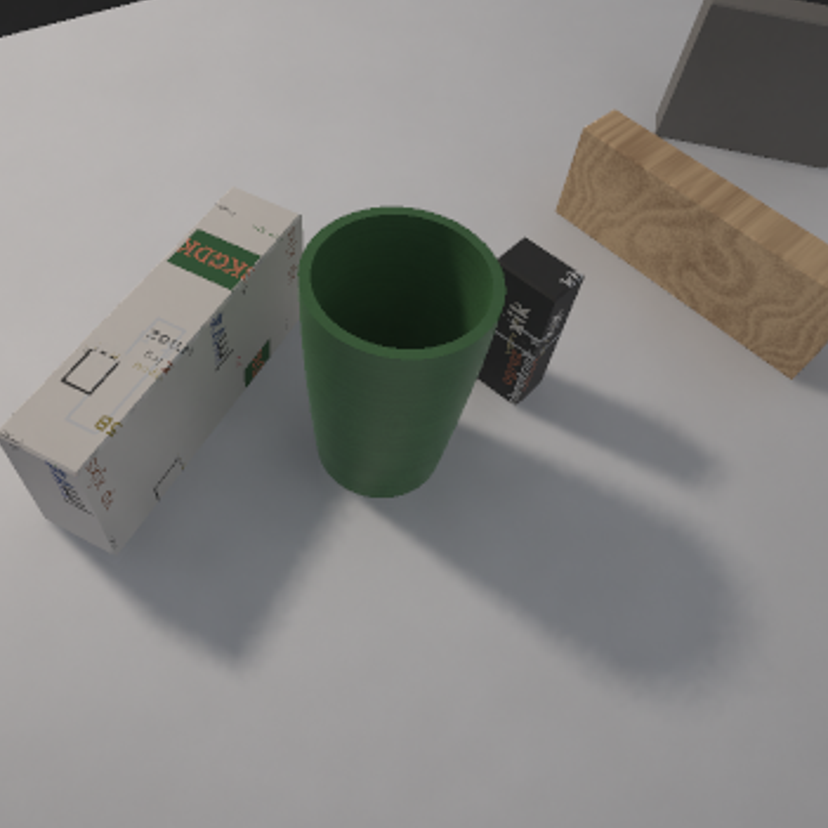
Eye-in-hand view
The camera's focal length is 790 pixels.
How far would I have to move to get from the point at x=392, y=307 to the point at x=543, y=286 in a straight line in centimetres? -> 4.3
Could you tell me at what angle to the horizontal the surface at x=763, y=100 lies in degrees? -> 90
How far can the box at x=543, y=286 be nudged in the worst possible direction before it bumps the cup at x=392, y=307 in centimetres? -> 1.9
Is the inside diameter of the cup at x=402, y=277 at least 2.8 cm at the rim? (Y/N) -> Y
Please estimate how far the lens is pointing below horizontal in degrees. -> 54
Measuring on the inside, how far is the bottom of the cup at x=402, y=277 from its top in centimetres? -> 6.5
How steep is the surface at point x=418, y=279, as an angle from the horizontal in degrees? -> 87
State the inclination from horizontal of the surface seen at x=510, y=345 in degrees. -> 90
